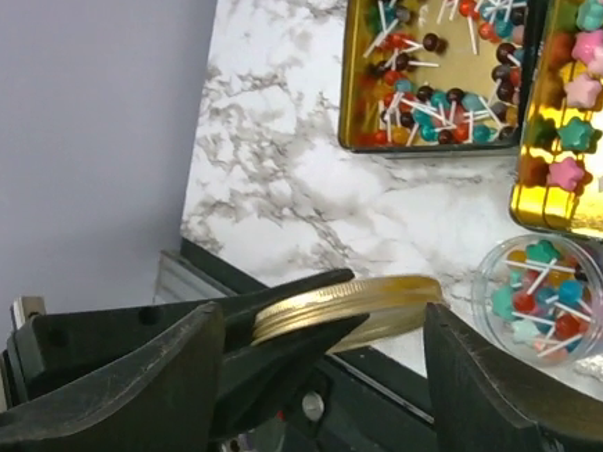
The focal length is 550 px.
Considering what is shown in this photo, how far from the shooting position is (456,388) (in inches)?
4.12

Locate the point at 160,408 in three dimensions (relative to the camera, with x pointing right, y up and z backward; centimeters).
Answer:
(-2.5, -3.2, -9.7)

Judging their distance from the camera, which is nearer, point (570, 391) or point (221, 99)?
point (570, 391)

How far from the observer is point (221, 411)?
22.4cm

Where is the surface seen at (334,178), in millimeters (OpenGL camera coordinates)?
(34, 48, -549)

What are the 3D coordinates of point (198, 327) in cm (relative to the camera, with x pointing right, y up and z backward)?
(-2.3, -2.3, -12.6)

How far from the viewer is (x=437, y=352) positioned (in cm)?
12.4

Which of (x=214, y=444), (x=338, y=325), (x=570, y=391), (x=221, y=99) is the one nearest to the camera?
(x=570, y=391)

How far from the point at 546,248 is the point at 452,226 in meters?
0.11

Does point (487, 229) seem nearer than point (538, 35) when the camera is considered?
No

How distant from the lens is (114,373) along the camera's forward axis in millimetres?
98

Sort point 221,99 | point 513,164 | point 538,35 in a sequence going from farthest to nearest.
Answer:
point 221,99, point 513,164, point 538,35

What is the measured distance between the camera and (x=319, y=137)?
0.57 meters

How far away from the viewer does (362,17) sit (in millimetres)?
472

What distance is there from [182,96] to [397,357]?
49.3 cm

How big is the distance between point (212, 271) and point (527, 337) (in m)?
0.47

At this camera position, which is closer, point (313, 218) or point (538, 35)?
point (538, 35)

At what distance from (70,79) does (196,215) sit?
0.23 metres

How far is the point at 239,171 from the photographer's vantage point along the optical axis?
0.68 metres

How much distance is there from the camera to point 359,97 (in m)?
0.48

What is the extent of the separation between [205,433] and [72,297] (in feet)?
2.27

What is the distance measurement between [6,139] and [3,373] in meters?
0.54

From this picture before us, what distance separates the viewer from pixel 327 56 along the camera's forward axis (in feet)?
1.85
